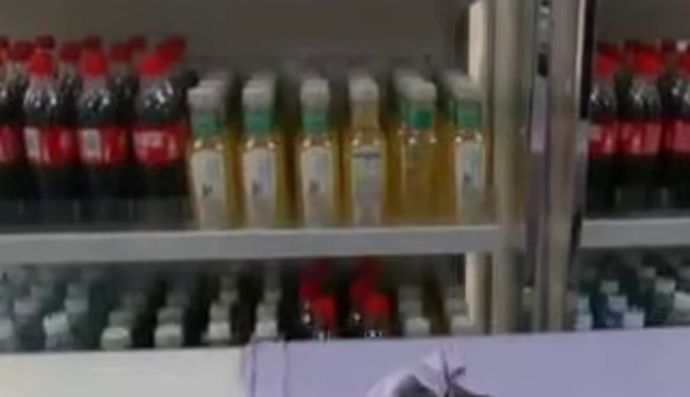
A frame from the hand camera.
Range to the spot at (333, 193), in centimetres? Around 100.0cm.
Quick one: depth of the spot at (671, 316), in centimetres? Around 105.6cm.
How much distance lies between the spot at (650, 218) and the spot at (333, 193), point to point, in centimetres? Around 46.3cm.
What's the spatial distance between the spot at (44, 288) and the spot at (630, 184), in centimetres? Around 91.9cm.
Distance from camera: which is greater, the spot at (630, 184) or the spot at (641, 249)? The spot at (641, 249).
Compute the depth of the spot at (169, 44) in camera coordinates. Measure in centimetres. Around 113.0cm.
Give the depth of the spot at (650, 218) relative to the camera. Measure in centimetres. Around 100.8cm.
